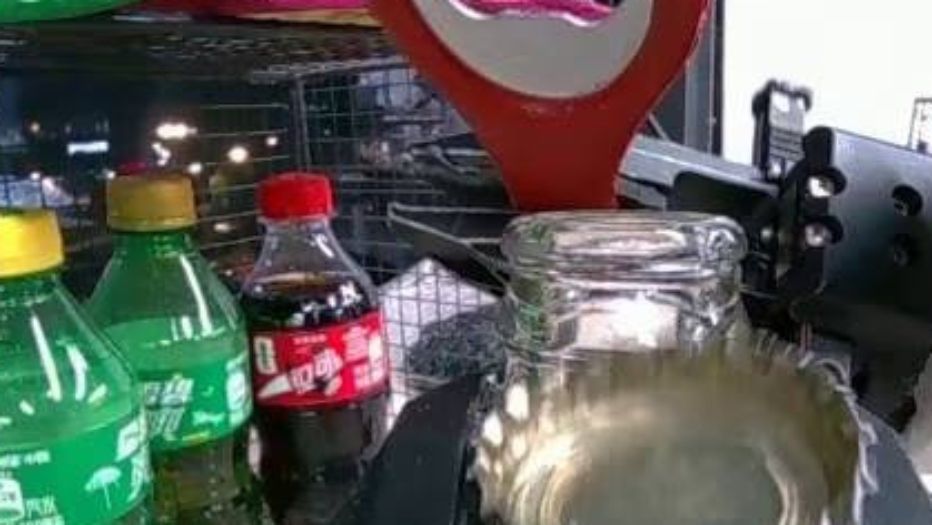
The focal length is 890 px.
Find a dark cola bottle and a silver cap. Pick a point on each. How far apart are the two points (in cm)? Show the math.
Dark cola bottle: pixel (308, 301), depth ≈ 36.3 cm
Silver cap: pixel (675, 483), depth ≈ 7.5 cm
Difference across the image ≈ 11.4 cm
Depth difference = 36.3 − 7.5 = 28.8 cm
Straight-line distance = √(difference across the image² + depth difference²) = √(11.4² + 28.8²) = 31.0 cm
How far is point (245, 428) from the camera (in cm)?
35.7
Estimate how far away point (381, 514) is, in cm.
6.9
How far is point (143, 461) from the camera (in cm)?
28.7
